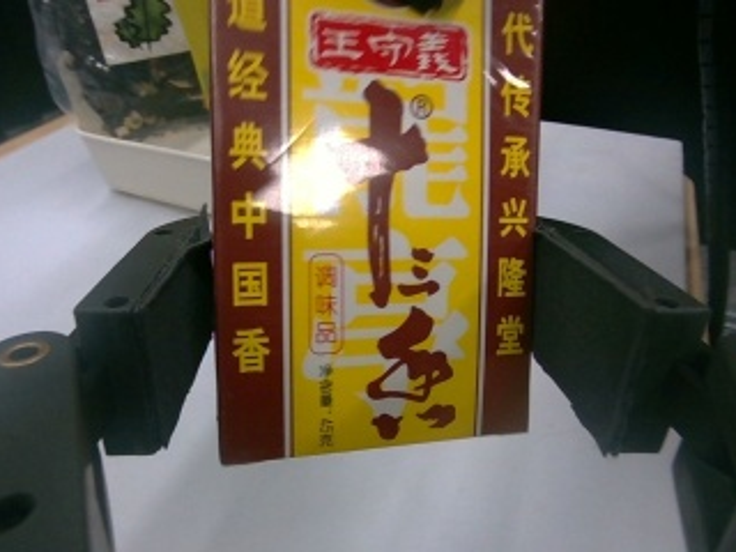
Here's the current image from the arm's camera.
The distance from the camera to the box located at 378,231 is 0.081 metres.
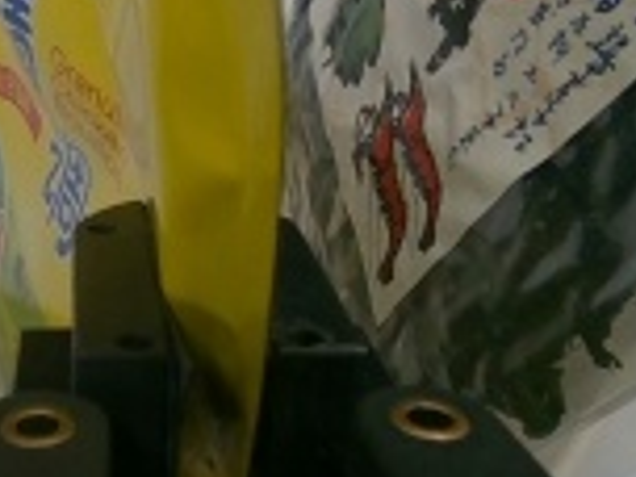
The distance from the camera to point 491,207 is 0.170 metres.
